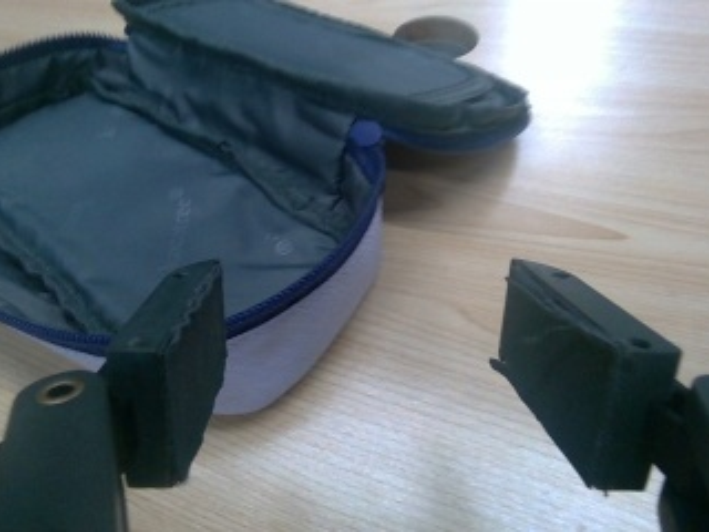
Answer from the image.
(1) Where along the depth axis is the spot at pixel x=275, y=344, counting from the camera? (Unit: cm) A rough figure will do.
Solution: Around 14 cm
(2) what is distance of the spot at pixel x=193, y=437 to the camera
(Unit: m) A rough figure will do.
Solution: Around 0.07 m
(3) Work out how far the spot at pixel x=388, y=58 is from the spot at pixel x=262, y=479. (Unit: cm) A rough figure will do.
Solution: Around 18 cm
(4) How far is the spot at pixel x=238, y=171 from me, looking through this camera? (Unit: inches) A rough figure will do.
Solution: Around 8 in
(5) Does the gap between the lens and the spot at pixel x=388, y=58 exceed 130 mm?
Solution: Yes
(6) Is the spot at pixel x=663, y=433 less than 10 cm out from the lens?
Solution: Yes
